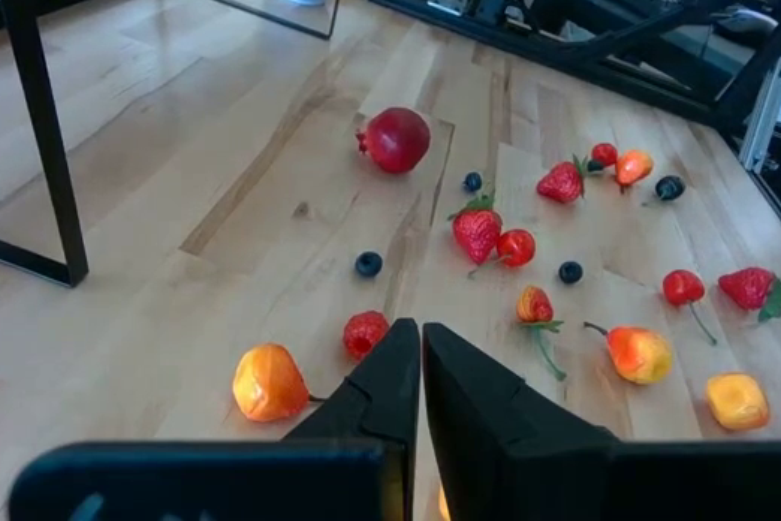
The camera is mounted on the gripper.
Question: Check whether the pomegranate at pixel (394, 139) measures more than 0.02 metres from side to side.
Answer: Yes

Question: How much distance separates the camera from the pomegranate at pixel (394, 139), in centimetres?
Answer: About 36.1 centimetres

